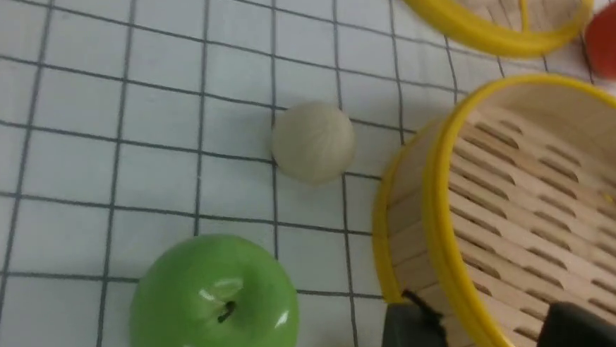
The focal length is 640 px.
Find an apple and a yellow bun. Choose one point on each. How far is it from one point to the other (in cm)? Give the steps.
Apple: pixel (214, 306), depth ≈ 27.2 cm
Yellow bun: pixel (314, 138), depth ≈ 37.1 cm
Offset in the image plane ≈ 9.7 cm
Depth offset = 37.1 − 27.2 = 9.9 cm
Distance = √(offset in the image plane² + depth offset²) = √(9.7² + 9.9²) = 13.9 cm
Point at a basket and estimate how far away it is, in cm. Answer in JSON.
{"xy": [514, 15], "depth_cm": 50.3}
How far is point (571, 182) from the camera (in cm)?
43.1
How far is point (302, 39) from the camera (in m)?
0.445
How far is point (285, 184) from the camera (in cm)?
39.2
